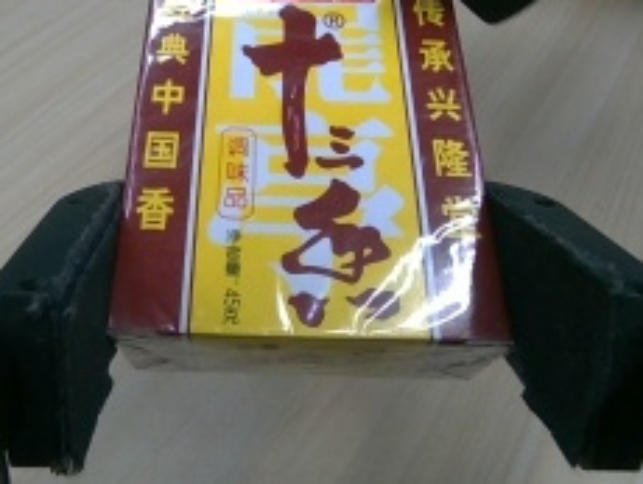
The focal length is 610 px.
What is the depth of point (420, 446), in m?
0.16
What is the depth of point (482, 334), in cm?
7.8
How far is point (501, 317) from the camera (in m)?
0.08
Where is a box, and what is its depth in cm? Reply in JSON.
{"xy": [308, 255], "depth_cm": 8.1}
